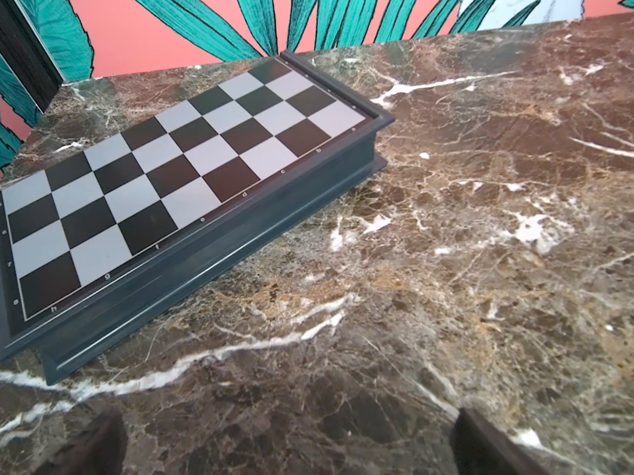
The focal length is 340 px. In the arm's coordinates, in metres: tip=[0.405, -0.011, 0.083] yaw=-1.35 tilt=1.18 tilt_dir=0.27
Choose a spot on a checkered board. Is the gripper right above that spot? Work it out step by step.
Checkered board: pixel (95, 212)
Going straight down, the gripper lands at: (305, 470)
Gap right in the image ≈ -0.122 m
Gap up in the image ≈ 0.124 m
Image right, in the arm's axes = (cos(yaw), sin(yaw)) = (cos(-1.35), sin(-1.35)) = (0.219, -0.976)
Image up, in the arm's axes = (-sin(yaw), cos(yaw)) = (0.976, 0.219)
Move = gap right × image right + gap up × image up = -0.122 × (0.219, -0.976) + 0.124 × (0.976, 0.219) = (0.094, 0.146) m
Target = tip + move = (0.405, -0.011) + (0.094, 0.146) = (0.499, 0.135) m
Distance to move = √(0.094² + 0.146²) = 0.174 m
Lined up (within 0.02 m)? 0.174 ≥ 0.02, so no
